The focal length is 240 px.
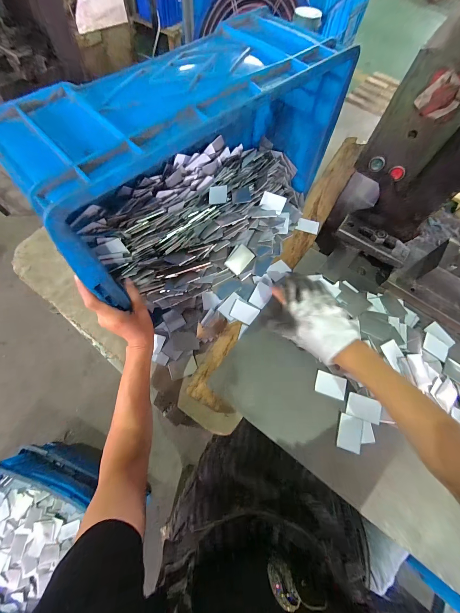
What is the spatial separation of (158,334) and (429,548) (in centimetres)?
49.7

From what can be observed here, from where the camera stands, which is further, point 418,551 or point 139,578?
point 418,551

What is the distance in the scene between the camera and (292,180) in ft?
1.724

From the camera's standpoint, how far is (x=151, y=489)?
95.4 cm

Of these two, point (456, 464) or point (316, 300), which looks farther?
point (316, 300)

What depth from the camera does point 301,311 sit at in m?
0.350

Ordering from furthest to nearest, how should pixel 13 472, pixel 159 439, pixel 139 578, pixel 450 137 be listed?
1. pixel 159 439
2. pixel 13 472
3. pixel 450 137
4. pixel 139 578

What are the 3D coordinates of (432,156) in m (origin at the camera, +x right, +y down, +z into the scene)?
(0.379, -0.280, 0.455)

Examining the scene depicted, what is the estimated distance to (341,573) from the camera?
0.337m

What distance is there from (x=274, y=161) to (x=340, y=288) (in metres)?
0.299

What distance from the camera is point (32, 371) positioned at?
137.1 centimetres

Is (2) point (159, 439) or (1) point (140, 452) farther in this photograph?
(2) point (159, 439)

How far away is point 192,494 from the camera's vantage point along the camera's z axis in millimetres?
443

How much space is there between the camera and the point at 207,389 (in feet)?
1.283

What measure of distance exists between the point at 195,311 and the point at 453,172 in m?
0.543

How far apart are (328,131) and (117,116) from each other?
351 mm

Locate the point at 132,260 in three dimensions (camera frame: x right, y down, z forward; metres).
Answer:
(-0.162, -0.076, 0.404)

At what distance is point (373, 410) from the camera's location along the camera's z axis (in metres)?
0.374

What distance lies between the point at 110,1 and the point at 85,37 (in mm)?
158

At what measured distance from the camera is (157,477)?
3.214ft

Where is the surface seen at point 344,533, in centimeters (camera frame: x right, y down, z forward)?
(18.7, 37.0, 39.7)

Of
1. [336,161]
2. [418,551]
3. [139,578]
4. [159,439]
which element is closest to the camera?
[139,578]

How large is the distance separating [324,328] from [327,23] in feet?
6.567
